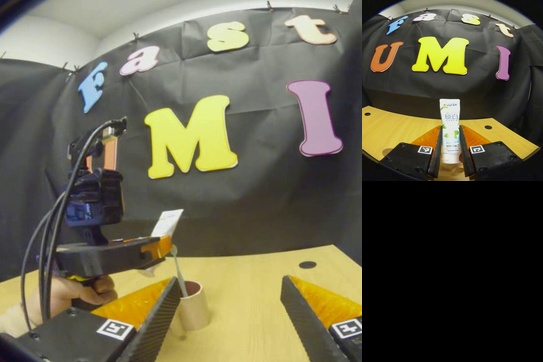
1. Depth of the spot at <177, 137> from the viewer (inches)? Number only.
29.8
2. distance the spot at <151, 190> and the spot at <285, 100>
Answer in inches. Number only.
24.0
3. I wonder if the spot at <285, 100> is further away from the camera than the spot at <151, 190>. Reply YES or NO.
NO.
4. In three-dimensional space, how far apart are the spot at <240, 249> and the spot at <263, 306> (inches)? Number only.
13.5
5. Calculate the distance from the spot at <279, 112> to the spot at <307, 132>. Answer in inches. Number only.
5.0
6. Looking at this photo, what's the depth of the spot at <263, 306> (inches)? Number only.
12.9
